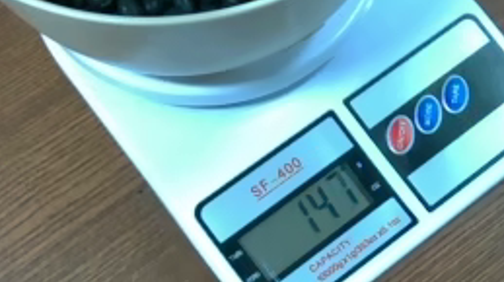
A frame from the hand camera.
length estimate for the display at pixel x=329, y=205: 5.1 cm
